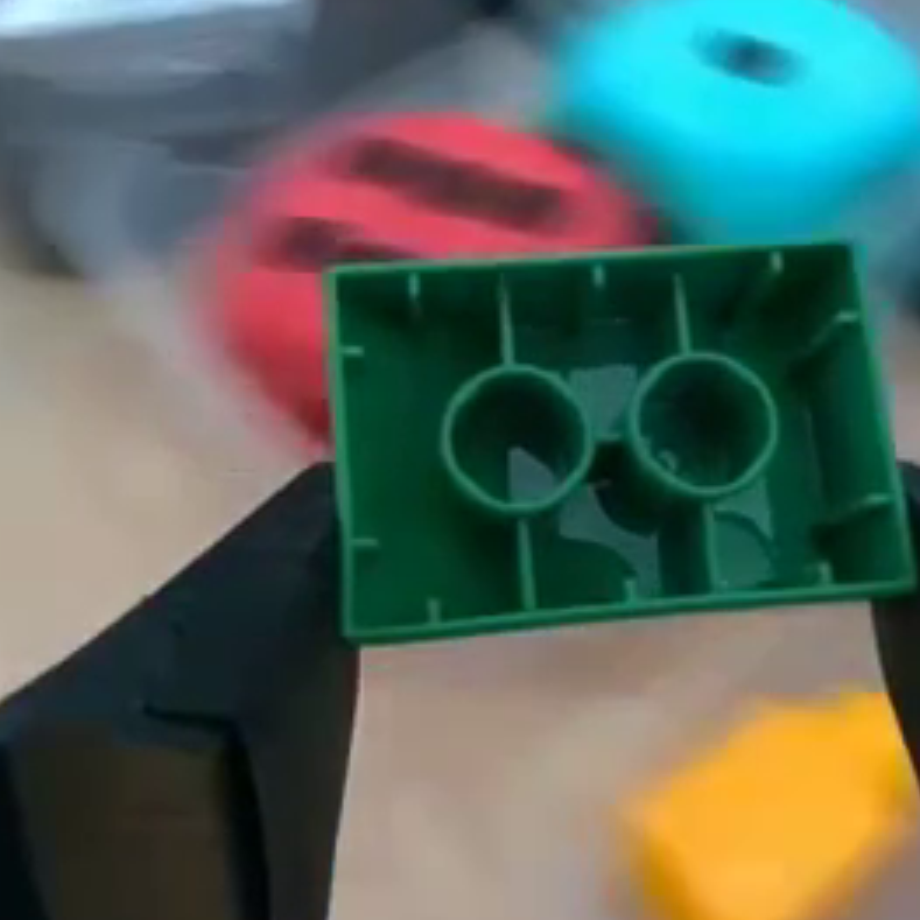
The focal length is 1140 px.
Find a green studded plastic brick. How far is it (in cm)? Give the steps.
Position in the image: (617, 442)
Edges: (338, 456), (882, 414)
Size in pixels = √((882 - 338)² + (456 - 414)²) = 546 px
Actual size ≈ 4.6 cm
Depth = focal length × actual size / size in pixels = 1140 × 4.6 / 546 = 9.6 cm
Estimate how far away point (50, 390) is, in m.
0.309
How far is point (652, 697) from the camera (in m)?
0.250
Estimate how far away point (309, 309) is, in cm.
22.0
